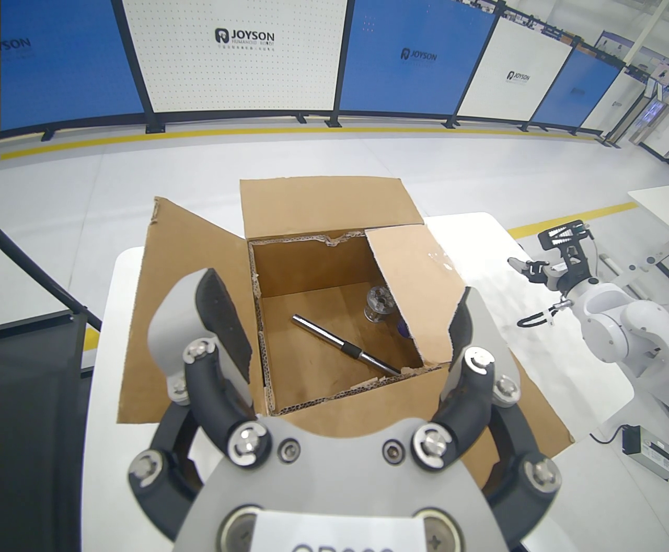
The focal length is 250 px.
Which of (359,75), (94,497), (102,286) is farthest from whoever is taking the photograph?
(359,75)

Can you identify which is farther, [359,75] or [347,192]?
[359,75]

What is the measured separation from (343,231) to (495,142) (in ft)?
10.730

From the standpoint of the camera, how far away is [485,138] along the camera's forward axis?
2.777m

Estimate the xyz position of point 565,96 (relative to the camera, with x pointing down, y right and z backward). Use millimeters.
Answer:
(-2328, 2907, -2937)

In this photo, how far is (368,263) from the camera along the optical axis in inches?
19.17

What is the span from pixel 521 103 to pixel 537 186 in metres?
1.370

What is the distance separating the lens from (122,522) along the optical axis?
0.268 metres

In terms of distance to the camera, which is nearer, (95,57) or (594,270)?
(594,270)

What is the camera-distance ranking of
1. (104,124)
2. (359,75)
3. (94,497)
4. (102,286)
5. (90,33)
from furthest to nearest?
(359,75) → (104,124) → (90,33) → (102,286) → (94,497)

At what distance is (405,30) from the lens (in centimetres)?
190.1

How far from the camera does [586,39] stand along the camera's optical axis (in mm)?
2514

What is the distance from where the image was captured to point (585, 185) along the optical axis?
255.8cm

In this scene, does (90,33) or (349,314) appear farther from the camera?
(90,33)

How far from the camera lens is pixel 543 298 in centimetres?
60.5

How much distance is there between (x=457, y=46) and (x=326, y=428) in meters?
3.108

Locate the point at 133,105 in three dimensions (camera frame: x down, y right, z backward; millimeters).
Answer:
(-1199, -1467, -1638)

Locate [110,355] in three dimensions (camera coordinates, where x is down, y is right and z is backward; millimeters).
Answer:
(126, -366, -375)

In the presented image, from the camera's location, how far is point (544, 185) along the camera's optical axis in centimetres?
233.3

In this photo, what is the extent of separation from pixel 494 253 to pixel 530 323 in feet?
0.731

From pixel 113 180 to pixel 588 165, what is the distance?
4.899 meters

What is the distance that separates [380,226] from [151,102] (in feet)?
7.302

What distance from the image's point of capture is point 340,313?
19.08 inches
